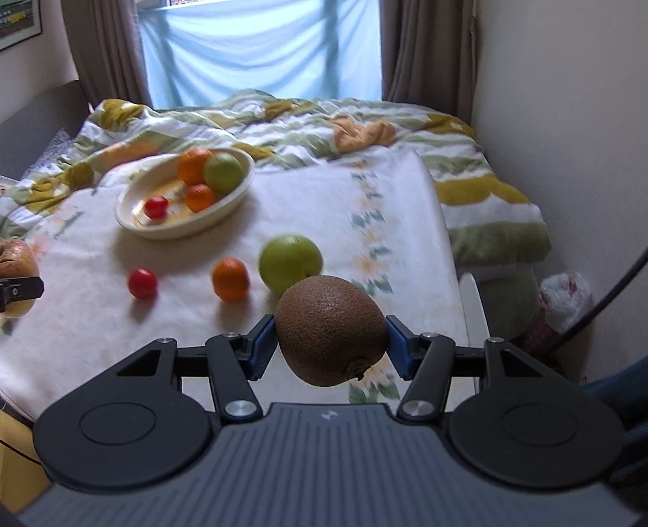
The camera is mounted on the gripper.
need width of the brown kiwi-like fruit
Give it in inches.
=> about 1.7 in
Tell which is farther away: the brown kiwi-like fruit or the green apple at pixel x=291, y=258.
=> the green apple
